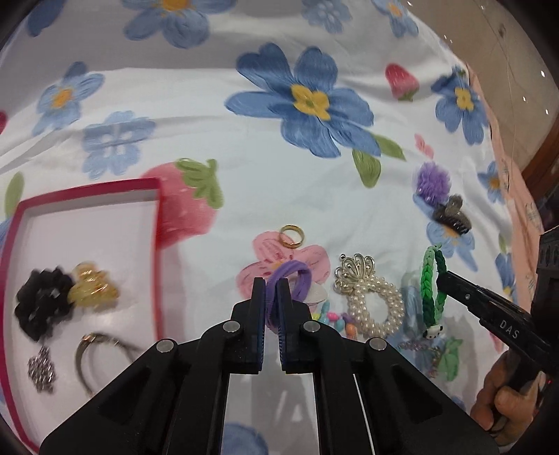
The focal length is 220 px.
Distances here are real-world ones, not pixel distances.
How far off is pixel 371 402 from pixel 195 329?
5.11 inches

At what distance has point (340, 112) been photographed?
0.337 m

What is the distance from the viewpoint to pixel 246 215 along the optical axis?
7.85 inches

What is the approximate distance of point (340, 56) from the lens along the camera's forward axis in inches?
12.21

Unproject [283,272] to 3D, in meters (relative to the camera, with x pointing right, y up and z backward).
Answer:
(0.008, -0.026, -0.130)

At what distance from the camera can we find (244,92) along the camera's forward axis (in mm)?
284

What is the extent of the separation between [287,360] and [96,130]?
1.064ft

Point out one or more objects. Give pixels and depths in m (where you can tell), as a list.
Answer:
- purple hair tie (300, 277)
- bangle (101, 350)
- pearl scrunchie (374, 305): 0.175 m
- green band (428, 280)
- bead bracelet (335, 319)
- gold ring (292, 236)

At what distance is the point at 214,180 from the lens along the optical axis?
21.1 centimetres

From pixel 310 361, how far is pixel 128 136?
29.5 centimetres

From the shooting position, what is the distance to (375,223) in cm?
22.7

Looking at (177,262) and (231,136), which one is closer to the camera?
(177,262)

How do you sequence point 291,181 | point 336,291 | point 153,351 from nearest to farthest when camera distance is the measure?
1. point 153,351
2. point 336,291
3. point 291,181

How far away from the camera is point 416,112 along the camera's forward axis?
39.5 cm

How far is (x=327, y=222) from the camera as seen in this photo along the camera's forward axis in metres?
0.212

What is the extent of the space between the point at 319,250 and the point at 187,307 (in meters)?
0.125

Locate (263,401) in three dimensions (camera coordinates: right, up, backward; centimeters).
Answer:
(-0.4, -12.5, -12.0)

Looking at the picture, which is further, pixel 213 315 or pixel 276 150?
pixel 276 150
